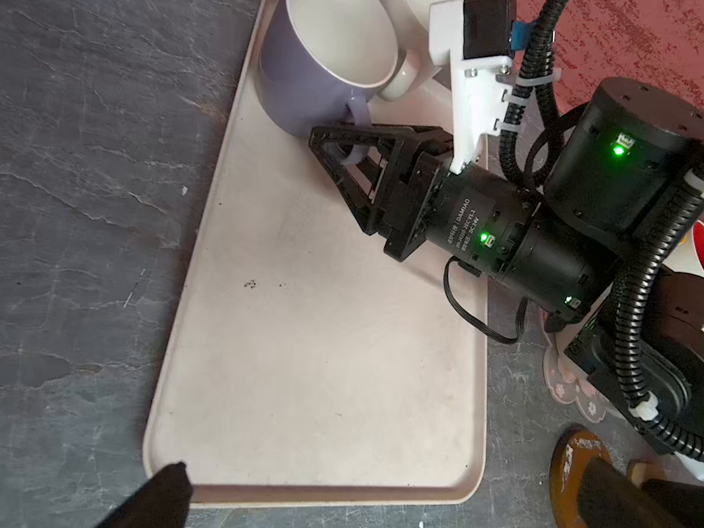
(1) Does reaching the beige tray near column 320, row 400 mean moving the hand left or right?
Solution: Left
(2) For the fingertips to meet the lavender mug near column 339, row 27, what sideways, vertical and forward/back shift is required (inches)? A rough figure will do.
Solution: Left by 1 inch; up by 4 inches; forward by 11 inches
(3) Approach-axis distance from fingertips to the beige tray near column 320, row 400, please. In inches, please. A rough figure will do.
Solution: 6 inches
